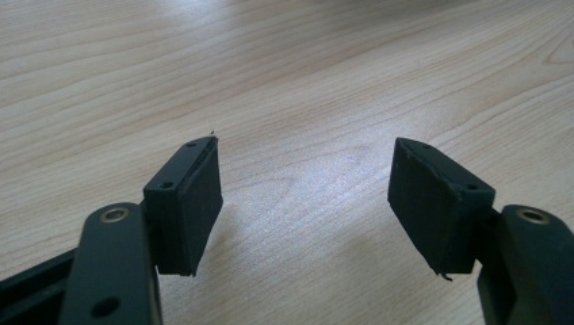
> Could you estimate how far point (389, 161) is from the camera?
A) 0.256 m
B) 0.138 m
B
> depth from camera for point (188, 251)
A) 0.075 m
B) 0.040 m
A
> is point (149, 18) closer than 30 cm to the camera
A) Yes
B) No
A
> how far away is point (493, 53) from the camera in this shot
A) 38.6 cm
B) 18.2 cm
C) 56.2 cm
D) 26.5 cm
B
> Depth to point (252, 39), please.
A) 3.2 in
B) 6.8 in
B
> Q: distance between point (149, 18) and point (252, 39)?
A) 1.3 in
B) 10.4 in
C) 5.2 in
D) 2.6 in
D
